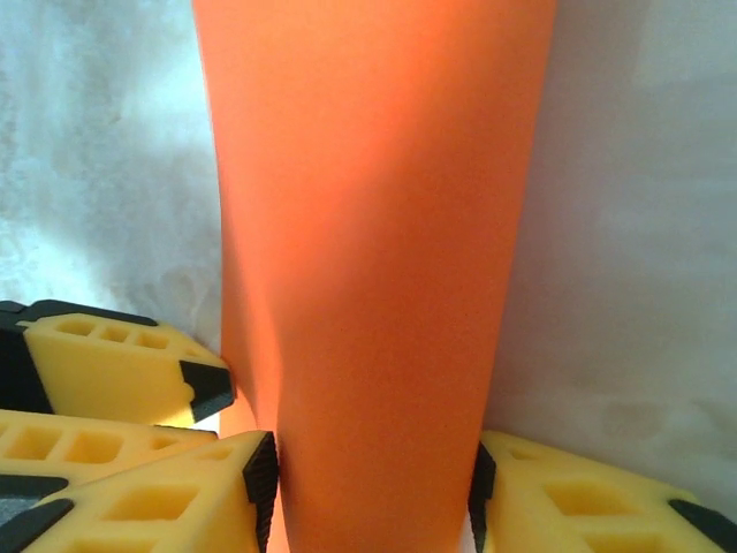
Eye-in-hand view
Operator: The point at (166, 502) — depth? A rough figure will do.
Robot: around 72 mm
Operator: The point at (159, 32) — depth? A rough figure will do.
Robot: around 147 mm
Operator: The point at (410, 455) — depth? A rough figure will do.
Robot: around 82 mm
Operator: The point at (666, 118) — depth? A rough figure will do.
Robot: around 66 mm
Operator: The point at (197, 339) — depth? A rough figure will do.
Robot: around 165 mm
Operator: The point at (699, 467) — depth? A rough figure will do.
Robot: around 71 mm
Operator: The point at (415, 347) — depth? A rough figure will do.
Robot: around 77 mm
